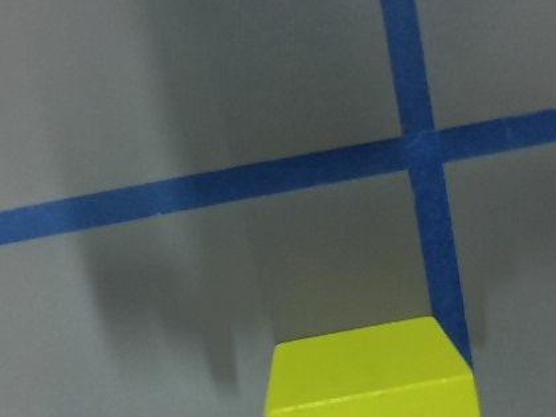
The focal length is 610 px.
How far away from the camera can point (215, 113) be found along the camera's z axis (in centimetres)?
18.3

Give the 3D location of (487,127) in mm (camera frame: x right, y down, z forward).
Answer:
(62, -24, 179)

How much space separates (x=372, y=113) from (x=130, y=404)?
0.383 ft

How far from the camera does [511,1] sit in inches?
6.90

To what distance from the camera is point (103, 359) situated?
0.631 feet

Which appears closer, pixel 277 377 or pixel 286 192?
pixel 277 377

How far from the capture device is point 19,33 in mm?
184

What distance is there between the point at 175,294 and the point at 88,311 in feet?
0.09

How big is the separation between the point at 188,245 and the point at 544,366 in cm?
11.7

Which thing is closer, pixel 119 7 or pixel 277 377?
pixel 277 377

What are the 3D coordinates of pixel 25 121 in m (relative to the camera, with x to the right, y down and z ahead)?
(-0.073, -0.025, 0.186)

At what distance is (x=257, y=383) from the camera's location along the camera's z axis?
0.19m

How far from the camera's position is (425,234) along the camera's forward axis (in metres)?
0.18

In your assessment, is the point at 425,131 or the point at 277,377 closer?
the point at 277,377

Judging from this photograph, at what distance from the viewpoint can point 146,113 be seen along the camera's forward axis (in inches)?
7.25

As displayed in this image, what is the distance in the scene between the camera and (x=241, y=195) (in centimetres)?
18.5

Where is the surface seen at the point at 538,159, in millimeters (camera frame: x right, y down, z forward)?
(77, -15, 179)

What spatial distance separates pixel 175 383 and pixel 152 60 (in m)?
0.10

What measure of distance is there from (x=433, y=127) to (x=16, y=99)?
12.2cm

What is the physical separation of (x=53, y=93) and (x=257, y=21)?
0.06 meters

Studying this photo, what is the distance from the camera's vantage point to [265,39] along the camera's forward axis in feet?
0.59
